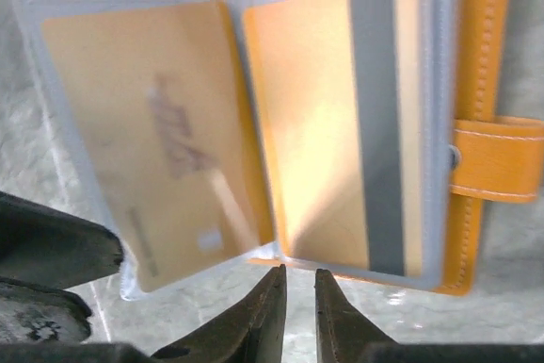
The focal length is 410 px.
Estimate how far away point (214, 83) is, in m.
0.133
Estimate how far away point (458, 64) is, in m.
0.111
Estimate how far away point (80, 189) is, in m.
0.204
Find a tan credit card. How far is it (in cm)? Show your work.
Pixel: (145, 61)
Endpoints: (89, 158), (248, 99)
Size in pixels = √((248 - 89)² + (158 - 99)²) = 170 px
True size ≈ 5.4 cm
Depth = focal length × true size / size in pixels = 410 × 5.4 / 170 = 13.0 cm
